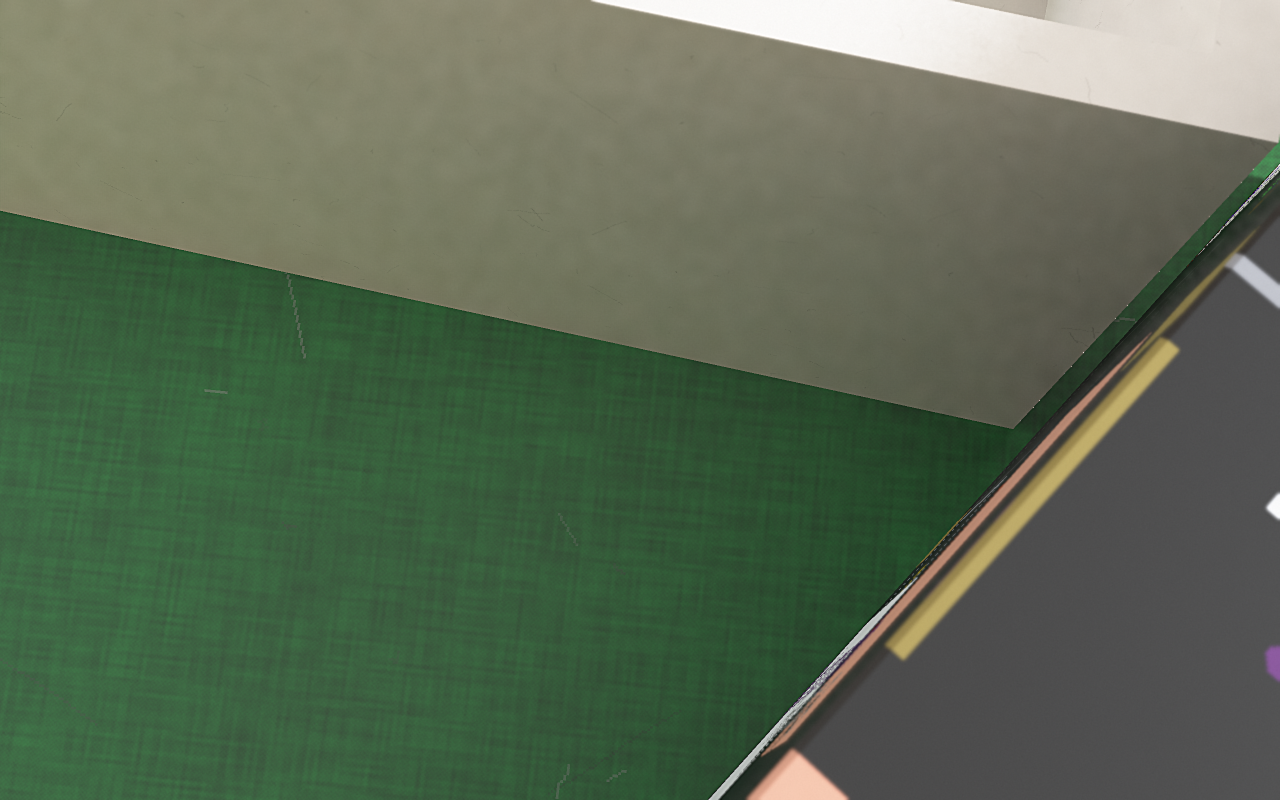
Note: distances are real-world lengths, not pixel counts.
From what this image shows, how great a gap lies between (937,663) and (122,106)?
19.2 cm

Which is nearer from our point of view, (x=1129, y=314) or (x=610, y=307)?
(x=610, y=307)

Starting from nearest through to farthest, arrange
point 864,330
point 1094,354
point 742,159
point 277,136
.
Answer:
point 742,159 → point 277,136 → point 864,330 → point 1094,354

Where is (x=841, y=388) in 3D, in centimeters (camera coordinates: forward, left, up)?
(39.9, -4.2, 0.2)

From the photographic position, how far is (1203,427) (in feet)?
0.643

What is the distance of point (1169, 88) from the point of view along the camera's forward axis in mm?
236

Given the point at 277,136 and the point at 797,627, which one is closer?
the point at 277,136

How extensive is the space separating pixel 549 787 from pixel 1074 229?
168mm

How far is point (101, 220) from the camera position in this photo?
400 mm

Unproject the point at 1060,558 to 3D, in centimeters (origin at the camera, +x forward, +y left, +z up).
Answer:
(19.3, -4.3, -1.6)

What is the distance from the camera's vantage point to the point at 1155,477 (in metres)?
0.195

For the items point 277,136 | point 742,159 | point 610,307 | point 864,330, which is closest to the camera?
point 742,159

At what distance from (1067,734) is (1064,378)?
22.3 centimetres

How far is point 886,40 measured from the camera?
0.238 metres

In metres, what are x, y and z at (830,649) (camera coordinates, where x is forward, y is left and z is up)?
(0.390, -0.039, -0.051)

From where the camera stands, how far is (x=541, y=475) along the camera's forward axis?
1.307ft

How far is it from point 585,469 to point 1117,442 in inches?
8.35

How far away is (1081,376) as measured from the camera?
403 millimetres

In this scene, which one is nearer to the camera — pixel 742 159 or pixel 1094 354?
pixel 742 159

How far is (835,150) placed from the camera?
0.885 feet

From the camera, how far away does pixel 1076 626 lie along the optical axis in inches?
7.53

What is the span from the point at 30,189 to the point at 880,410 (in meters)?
0.181

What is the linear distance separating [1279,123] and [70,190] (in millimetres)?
243
